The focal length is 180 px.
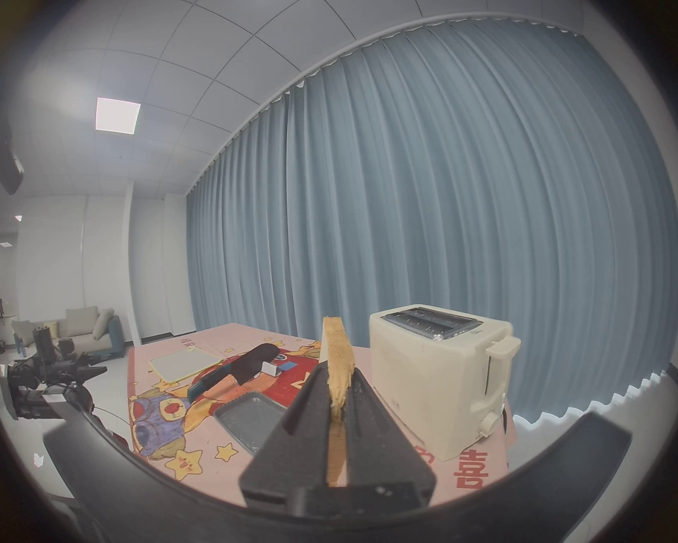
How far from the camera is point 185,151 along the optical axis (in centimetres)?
183.7

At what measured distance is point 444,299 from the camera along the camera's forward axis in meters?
0.834

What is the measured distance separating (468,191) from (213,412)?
1.205m

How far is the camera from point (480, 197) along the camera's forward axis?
2.337 ft

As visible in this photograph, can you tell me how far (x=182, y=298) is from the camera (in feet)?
9.374

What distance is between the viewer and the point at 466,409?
0.470 feet

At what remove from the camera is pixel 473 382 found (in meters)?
0.145

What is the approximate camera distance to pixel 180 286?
9.381ft

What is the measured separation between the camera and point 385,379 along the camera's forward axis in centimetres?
27.7

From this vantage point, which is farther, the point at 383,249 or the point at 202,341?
the point at 383,249

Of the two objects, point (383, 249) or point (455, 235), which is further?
point (383, 249)

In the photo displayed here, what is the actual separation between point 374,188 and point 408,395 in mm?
1035

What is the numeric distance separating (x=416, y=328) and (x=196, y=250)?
347.6 centimetres

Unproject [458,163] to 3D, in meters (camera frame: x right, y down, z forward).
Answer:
(0.616, -0.553, 0.749)

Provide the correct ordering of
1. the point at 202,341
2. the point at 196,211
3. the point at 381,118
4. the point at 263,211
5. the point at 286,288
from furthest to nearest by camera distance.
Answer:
the point at 196,211
the point at 263,211
the point at 286,288
the point at 381,118
the point at 202,341

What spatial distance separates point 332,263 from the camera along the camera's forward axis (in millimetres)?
1247

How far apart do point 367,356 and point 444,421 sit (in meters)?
0.335

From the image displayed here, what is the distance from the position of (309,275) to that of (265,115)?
6.017 ft

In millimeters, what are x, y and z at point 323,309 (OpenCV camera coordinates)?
(-98, 263, 1244)

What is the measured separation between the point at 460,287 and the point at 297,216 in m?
1.136

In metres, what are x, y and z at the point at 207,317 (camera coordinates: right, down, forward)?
(-2.084, 0.747, 2.506)

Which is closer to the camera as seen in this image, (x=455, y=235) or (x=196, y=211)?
(x=455, y=235)

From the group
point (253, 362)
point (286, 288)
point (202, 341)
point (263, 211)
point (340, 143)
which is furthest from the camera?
point (263, 211)
